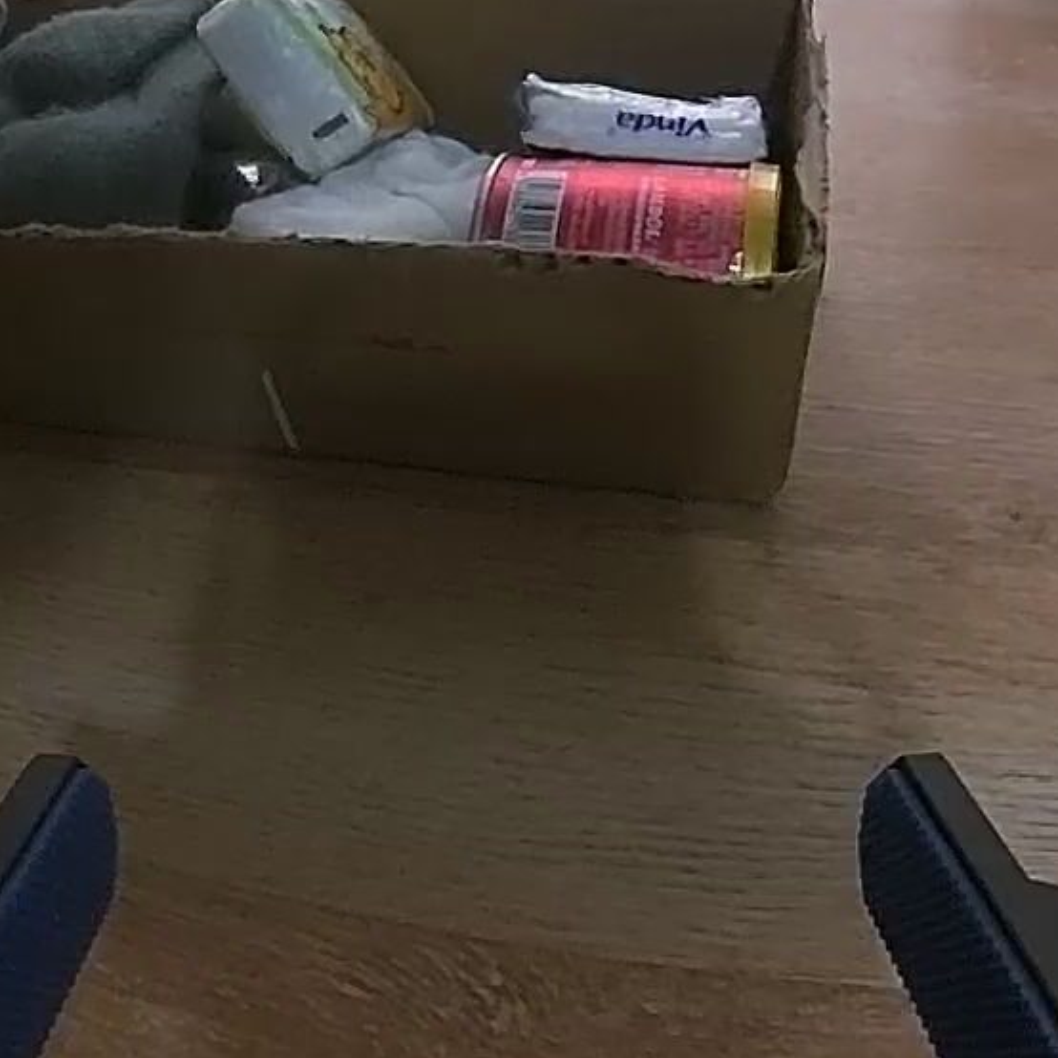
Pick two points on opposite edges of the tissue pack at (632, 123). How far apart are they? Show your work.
Actual size: about 5.3 cm
Opposite edges: (520, 113), (769, 137)
Size in pixels = sqrt((769 - 520)^2 + (137 - 113)^2) = 250 px
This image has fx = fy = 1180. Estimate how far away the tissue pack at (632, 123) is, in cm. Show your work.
Depth = focal length * actual size / size in pixels = 1180 * 5.3 / 250 = 25.0 cm
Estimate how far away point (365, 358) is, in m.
0.234
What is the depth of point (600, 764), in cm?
20.9
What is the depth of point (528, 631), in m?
0.230
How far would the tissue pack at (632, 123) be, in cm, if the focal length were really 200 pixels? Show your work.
Depth = focal length * actual size / size in pixels = 200 * 5.3 / 250 = 4.2 cm
